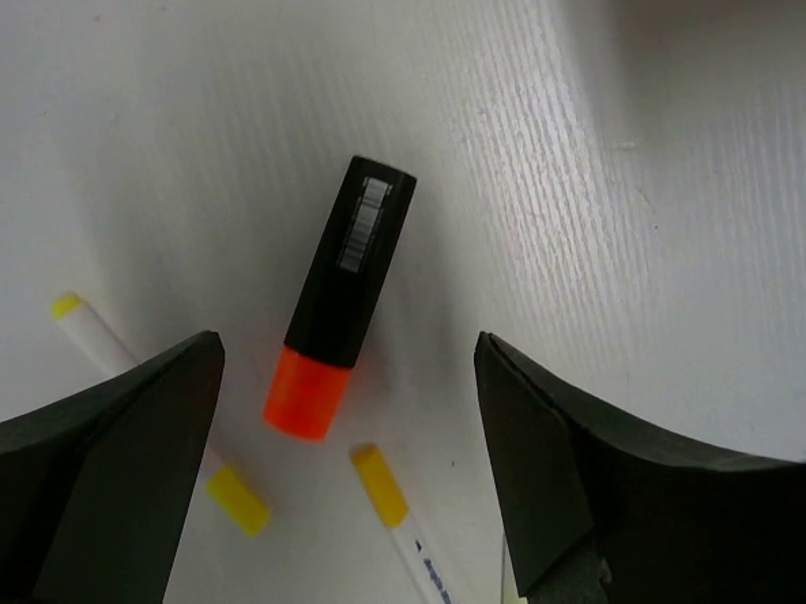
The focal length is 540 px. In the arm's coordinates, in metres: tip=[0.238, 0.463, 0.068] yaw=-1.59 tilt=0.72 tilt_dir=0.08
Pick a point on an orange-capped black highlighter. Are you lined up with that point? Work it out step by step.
Orange-capped black highlighter: at (336, 298)
Where the gripper would land, going straight down: (362, 313)
Gap right in the image ≈ -0.008 m
Gap up in the image ≈ 0.005 m
Image right, in the arm's axes = (cos(yaw), sin(yaw)) = (cos(-1.59), sin(-1.59)) = (-0.019, -1.000)
Image up, in the arm's axes = (-sin(yaw), cos(yaw)) = (1.000, -0.019)
Move = gap right × image right + gap up × image up = -0.008 × (-0.019, -1.000) + 0.005 × (1.000, -0.019) = (0.005, 0.008) m
New position = tip + move = (0.238, 0.463) + (0.005, 0.008) = (0.243, 0.471) m
Length of the move = √(0.005² + 0.008²) = 0.009 m
Lined up (within 0.02 m)? 0.009 < 0.02, so yes
